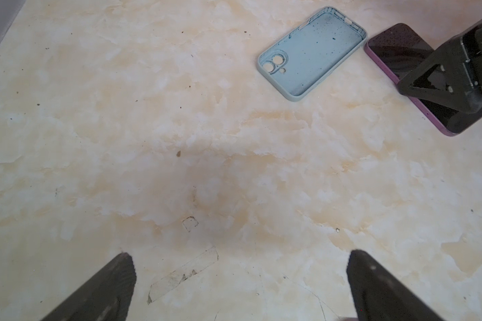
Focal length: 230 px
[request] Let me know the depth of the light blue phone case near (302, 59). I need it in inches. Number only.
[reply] 11.6
